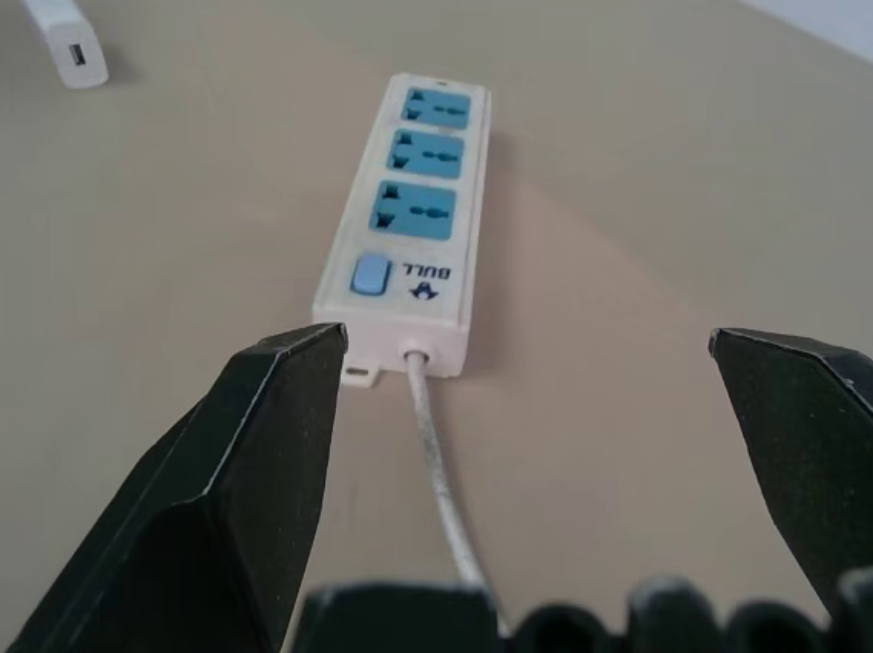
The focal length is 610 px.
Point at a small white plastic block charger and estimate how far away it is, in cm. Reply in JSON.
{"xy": [63, 25], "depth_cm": 30.7}
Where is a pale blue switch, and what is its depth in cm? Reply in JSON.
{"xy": [370, 278], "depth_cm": 22.0}
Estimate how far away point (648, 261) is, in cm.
31.0
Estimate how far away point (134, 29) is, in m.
0.378
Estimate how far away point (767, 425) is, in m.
0.086
